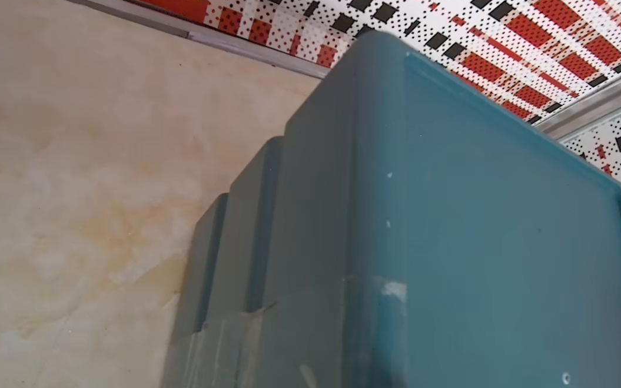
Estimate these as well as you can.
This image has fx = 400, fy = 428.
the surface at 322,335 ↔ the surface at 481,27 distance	0.446m.
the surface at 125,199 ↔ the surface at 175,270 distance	0.058m.
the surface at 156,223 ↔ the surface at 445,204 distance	0.227m.
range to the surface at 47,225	0.266m.
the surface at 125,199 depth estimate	0.293m.
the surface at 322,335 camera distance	0.098m.
